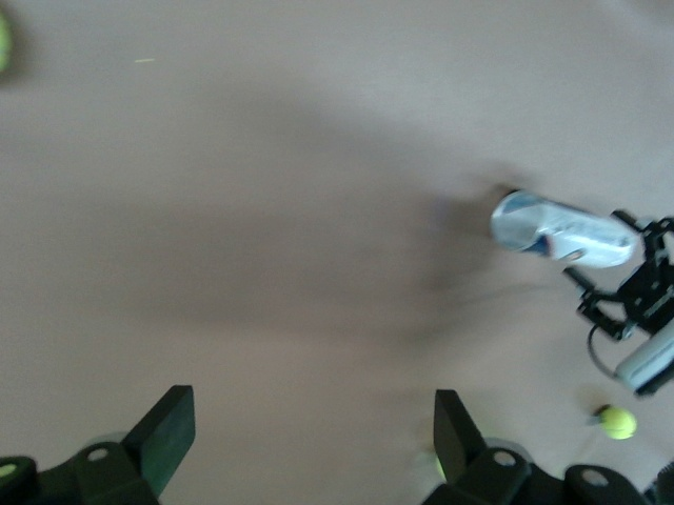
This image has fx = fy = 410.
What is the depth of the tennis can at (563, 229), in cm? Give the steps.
True size ~ 6.6 cm
Edge pixels: (554, 259), (570, 207)
Size in the image = sqrt((570 - 554)**2 + (259 - 207)**2) = 54 px
Depth = focal length * true size / size in the image = 410 * 6.6 / 54 = 50.1 cm
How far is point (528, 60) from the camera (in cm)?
45.8
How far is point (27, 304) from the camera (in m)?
0.39
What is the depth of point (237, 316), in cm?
47.8
